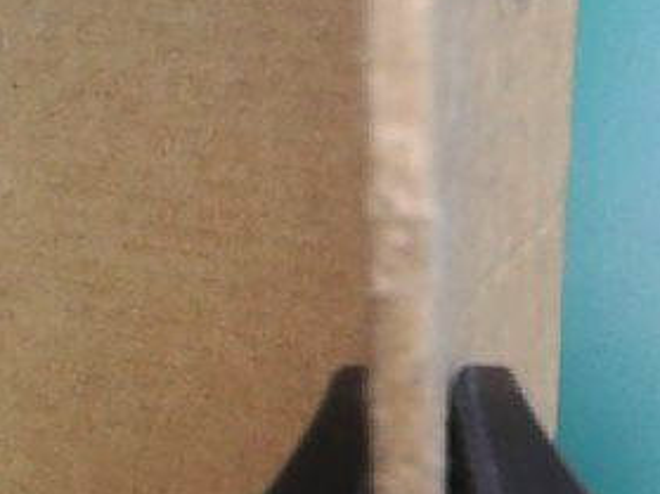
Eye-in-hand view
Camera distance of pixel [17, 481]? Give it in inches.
7.6 in
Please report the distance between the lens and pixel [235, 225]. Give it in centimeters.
18.0 cm
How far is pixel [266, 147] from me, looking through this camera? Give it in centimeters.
17.7 cm
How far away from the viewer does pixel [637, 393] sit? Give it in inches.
15.9 in
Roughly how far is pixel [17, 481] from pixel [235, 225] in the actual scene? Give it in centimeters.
5.5 cm
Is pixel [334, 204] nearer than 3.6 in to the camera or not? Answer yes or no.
no
